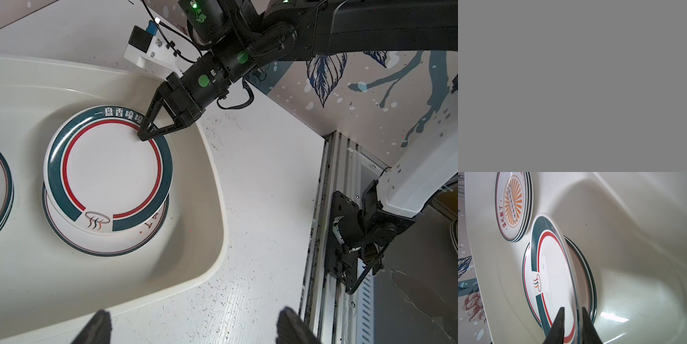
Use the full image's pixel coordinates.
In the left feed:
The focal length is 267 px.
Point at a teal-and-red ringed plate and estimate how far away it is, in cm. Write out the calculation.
Location: (109, 174)
Edge pixels: (63, 125), (150, 216)
Size in the image = √((150 − 63)² + (216 − 125)²) = 126 px
Actual size ≈ 18.0 cm
Distance = focal length × actual size / size in the image = 267 × 18.0 / 126 = 38.1 cm
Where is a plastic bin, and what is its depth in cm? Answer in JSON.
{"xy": [21, 285], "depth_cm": 32.6}
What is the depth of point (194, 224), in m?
0.43
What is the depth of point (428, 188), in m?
0.39
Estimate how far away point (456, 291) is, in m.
0.64
